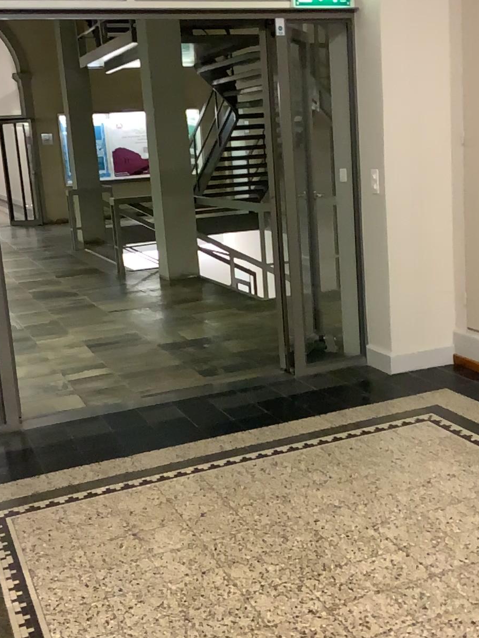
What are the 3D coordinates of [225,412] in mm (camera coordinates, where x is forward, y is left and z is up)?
(4501, 71, -498)

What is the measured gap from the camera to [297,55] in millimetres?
4822

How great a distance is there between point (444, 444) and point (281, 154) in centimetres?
196

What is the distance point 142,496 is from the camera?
141 inches

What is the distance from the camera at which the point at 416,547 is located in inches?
116

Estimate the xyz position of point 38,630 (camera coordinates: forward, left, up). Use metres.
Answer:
(2.62, 0.61, -0.95)

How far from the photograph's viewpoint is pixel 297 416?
434 centimetres

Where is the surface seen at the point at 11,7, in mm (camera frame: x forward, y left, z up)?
(4118, 1119, 1529)

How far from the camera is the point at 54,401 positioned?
4.80 meters

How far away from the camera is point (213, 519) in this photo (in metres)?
3.31

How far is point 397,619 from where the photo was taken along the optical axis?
254 centimetres

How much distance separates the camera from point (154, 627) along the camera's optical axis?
260cm

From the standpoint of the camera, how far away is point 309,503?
3.38m
